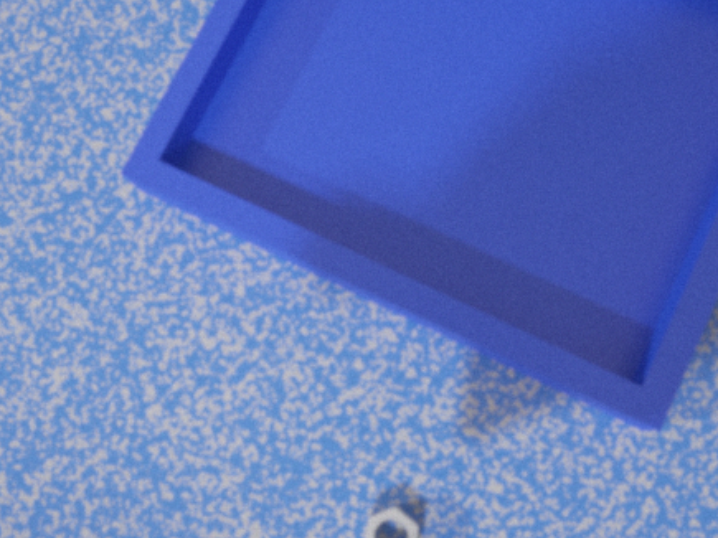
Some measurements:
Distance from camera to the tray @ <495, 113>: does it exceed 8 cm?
yes
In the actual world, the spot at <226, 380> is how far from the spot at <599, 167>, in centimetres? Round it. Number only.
9
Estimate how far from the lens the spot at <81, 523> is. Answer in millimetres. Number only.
159
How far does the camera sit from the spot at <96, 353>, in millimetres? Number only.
166
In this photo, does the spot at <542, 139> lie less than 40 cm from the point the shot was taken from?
yes
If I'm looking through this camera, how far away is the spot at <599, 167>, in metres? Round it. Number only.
0.16
